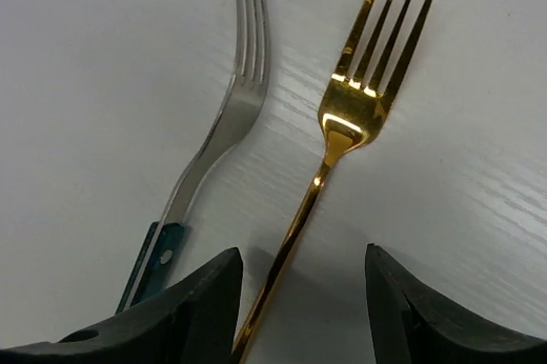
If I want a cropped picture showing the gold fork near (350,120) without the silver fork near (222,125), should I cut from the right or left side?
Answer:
left
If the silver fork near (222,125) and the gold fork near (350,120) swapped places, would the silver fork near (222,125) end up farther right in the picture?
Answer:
yes
